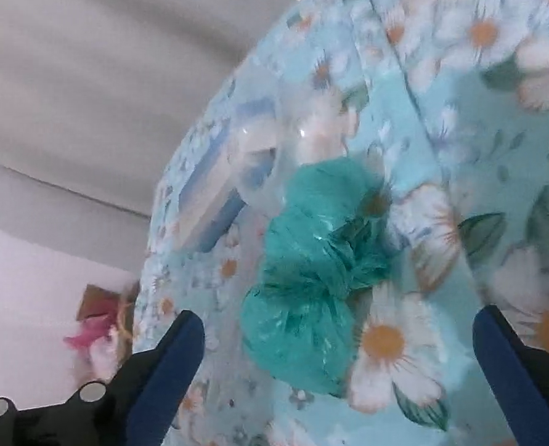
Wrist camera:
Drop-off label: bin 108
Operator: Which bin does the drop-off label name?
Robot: Bin 108
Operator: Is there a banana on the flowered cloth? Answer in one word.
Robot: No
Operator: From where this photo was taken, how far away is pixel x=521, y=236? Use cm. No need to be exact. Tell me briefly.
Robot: Approximately 13 centimeters.
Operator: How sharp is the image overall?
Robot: The image is rather soft and blurry, especially in the background.
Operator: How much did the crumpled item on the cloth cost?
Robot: Can't tell from the photo.
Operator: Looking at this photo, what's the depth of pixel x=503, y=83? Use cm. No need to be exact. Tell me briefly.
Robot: I'd say 16 centimeters.
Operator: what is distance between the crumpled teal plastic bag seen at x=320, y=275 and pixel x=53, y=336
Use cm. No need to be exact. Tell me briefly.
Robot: Estimated: 171 centimeters.
